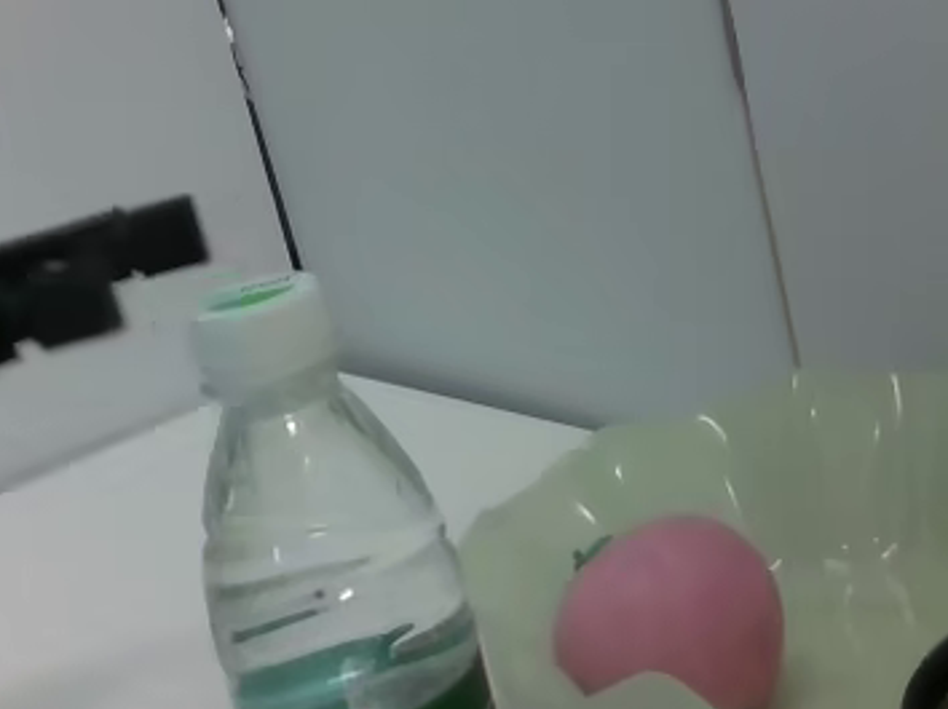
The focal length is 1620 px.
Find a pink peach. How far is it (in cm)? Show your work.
Pixel: (670, 614)
Opposite edges: (565, 589), (780, 631)
Span in the image = √((780 − 565)² + (631 − 589)²) = 219 px
Physical span ≈ 6.1 cm
Distance from the camera = focal length × physical span ÷ span in the image = 1620 × 6.1 ÷ 219 = 45.1 cm
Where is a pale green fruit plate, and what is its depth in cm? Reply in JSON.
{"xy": [946, 496], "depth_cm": 52.3}
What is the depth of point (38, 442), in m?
0.862
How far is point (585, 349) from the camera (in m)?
0.719
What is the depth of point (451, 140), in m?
0.750
